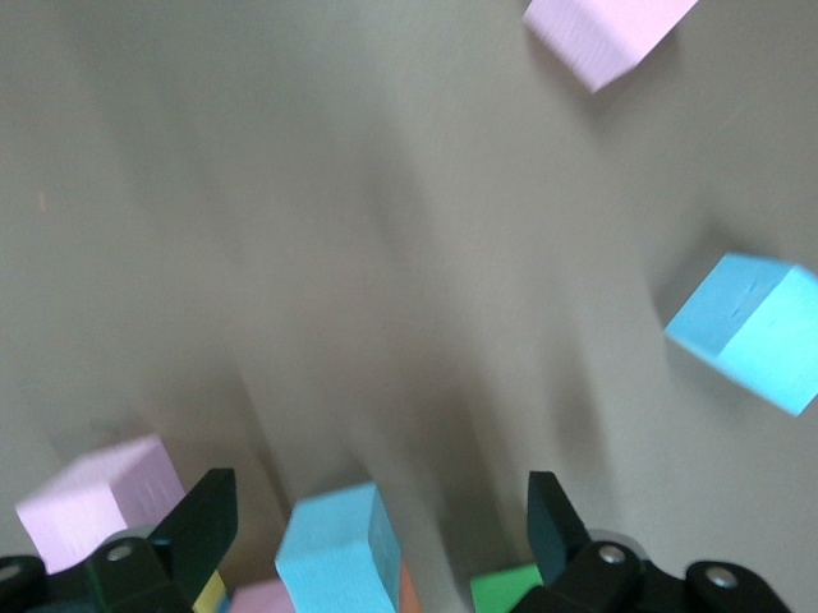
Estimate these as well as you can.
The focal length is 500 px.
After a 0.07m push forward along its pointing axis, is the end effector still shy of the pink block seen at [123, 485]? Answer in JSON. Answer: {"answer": true}
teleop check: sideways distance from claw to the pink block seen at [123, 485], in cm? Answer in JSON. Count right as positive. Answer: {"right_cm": -16.3}
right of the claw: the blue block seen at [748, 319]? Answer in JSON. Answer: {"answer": true}
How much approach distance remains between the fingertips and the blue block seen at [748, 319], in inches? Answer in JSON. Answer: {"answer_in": 3.9}
